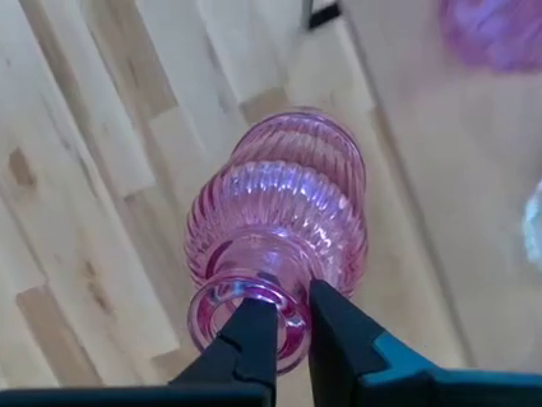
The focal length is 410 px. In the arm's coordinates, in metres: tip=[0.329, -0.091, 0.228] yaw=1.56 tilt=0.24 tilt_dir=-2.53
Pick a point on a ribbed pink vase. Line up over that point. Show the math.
Ribbed pink vase: pixel (282, 230)
Spot straight below the gripper: (303, 206)
Offset right in the picture ≈ -0.003 m
Offset up in the picture ≈ 0.017 m (measured in the arm's xy plane; from this camera angle, the point appears below the landing spot)
Picture right, in the arm's axes = (cos(yaw), sin(yaw)) = (cos(1.56), sin(1.56)) = (0.011, 1.000)
Picture up, in the arm's axes = (-sin(yaw), cos(yaw)) = (-1.000, 0.011)
Move = offset right * picture right + offset up * picture up = -0.003 * (0.011, 1.000) + 0.017 * (-1.000, 0.011) = (-0.017, -0.003) m
Target = tip + move = (0.329, -0.091) + (-0.017, -0.003) = (0.312, -0.094) m
Distance to move = sqrt((-0.017)^2 + (-0.003)^2) = 0.017 m
Lined up before moving (within 0.02 m)? 0.017 < 0.02, so yes
